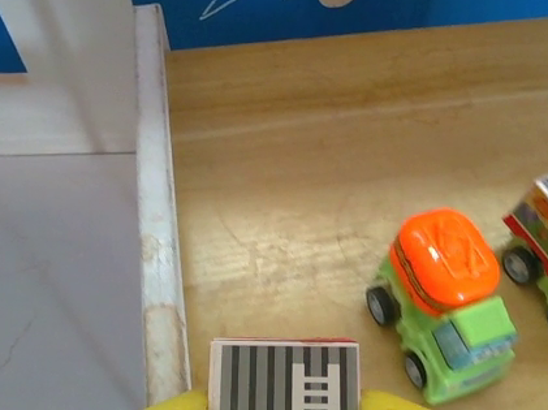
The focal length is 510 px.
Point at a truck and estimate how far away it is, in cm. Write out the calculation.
Pixel: (434, 288)
Edge pixels: (399, 230), (491, 381)
Size in the image = √((491 - 399)² + (381 - 230)²) = 177 px
Actual size ≈ 5.3 cm
Depth = focal length · actual size / size in the image = 510 · 5.3 / 177 = 15.3 cm
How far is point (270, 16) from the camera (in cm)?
49.2
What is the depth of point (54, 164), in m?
0.63
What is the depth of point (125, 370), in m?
0.49
